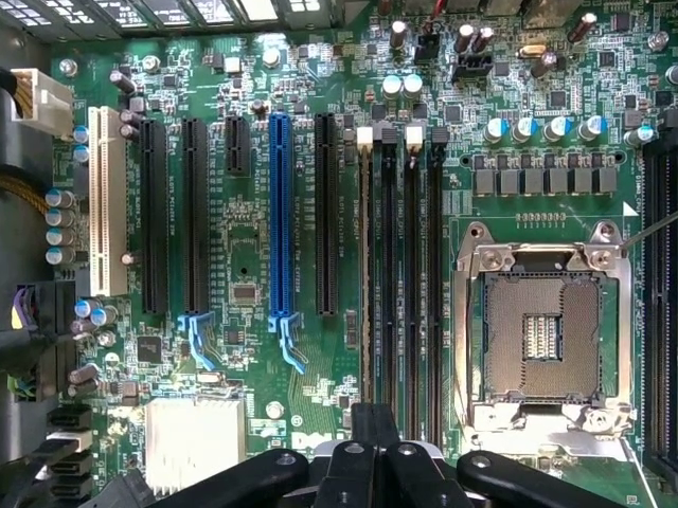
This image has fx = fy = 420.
(1) After turning this image 90 degrees to the right, is the bare metal CPU socket in the bottom or top half?
Solution: bottom
(2) To slide the bare metal CPU socket away from the centre of the photo, which side of it should you push on, left or right?
Solution: left
